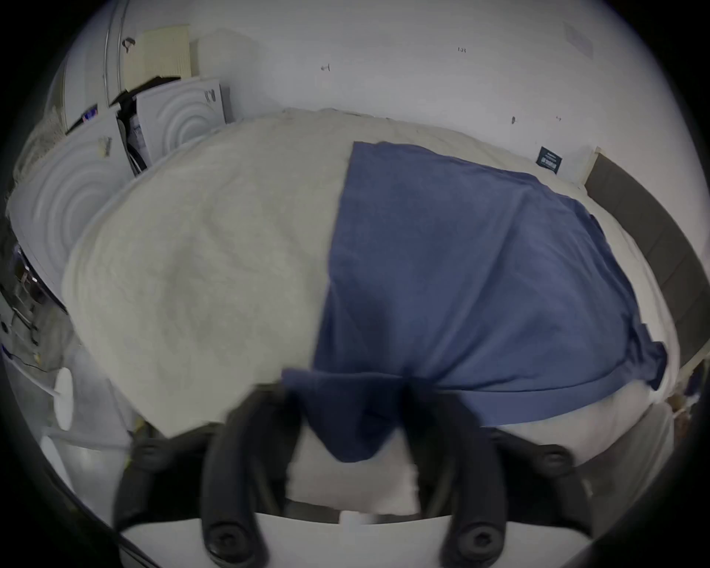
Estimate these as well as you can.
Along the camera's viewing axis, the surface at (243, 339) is 134 millimeters out.
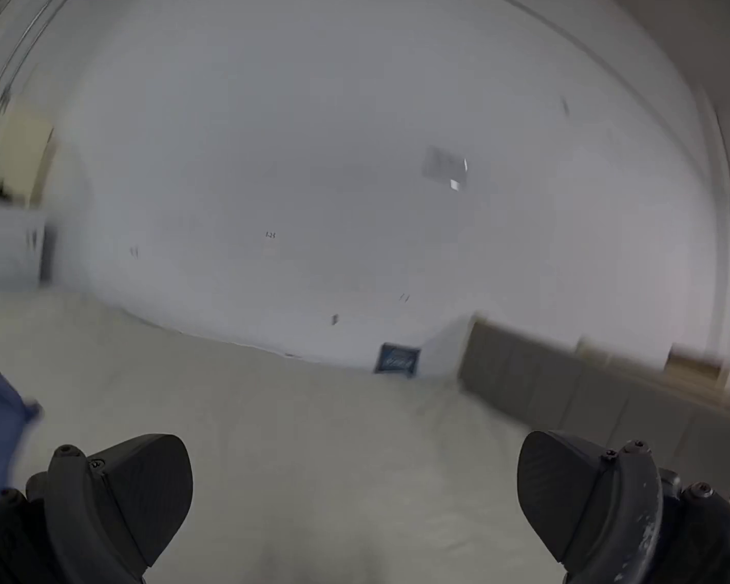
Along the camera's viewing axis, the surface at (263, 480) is 406 millimeters out.
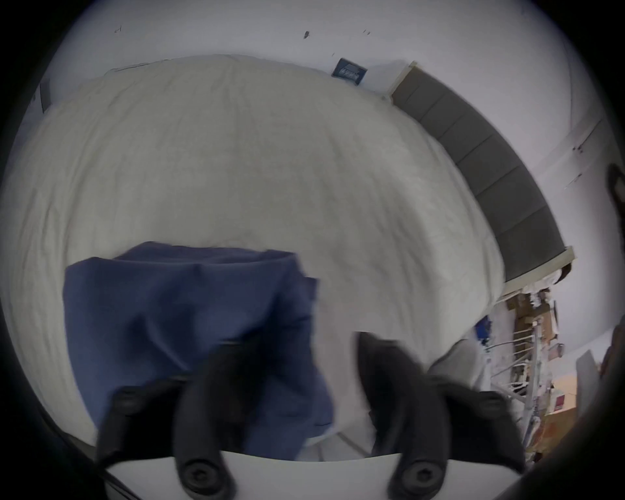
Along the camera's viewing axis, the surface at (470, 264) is 356 millimeters out.
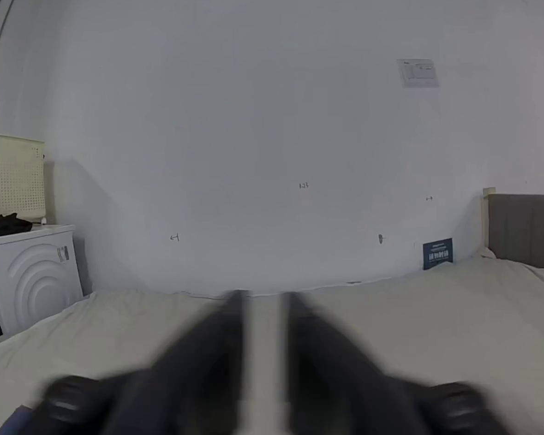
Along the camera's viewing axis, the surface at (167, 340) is 745 millimeters out.
